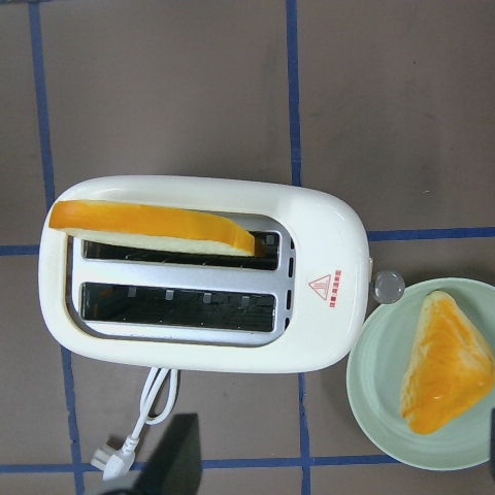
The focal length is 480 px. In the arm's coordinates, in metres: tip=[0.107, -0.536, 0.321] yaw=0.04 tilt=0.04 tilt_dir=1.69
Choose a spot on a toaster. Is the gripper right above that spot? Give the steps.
Toaster: pixel (282, 309)
Where the gripper would land: (325, 316)
Offset right in the image ≈ -0.030 m
Offset up in the image ≈ 0.004 m
Image right, in the arm's axes = (cos(yaw), sin(yaw)) = (cos(0.04), sin(0.04)) = (0.999, 0.040)
Image up, in the arm's axes = (-sin(yaw), cos(yaw)) = (-0.040, 0.999)
Move = offset right · image right + offset up · image up = -0.030 · (0.999, 0.040) + 0.004 · (-0.040, 0.999) = (-0.030, 0.003) m
New position = tip + move = (0.107, -0.536) + (-0.030, 0.003) = (0.077, -0.533) m
Distance to move = √((-0.030)² + 0.003²) = 0.030 m
Lined up (within 0.02 m)? 0.030 ≥ 0.02, so no
